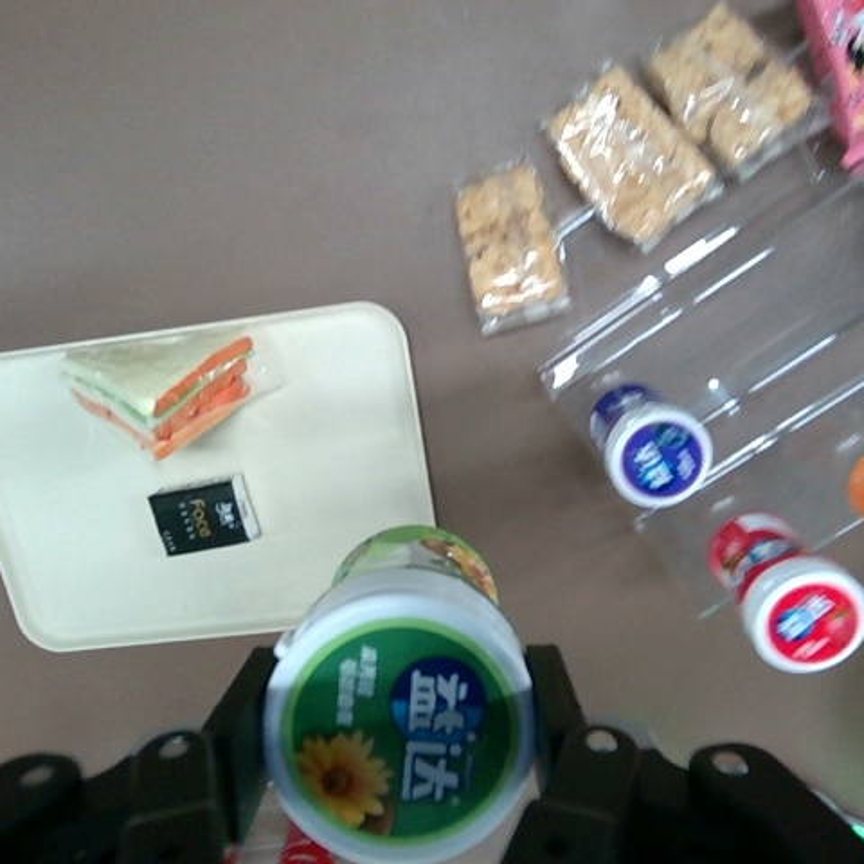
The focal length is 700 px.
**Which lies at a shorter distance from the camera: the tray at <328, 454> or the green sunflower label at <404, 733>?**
the green sunflower label

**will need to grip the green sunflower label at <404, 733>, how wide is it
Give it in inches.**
around 1.7 in

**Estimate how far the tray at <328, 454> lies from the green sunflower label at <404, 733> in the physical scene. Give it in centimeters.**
around 44.5 cm

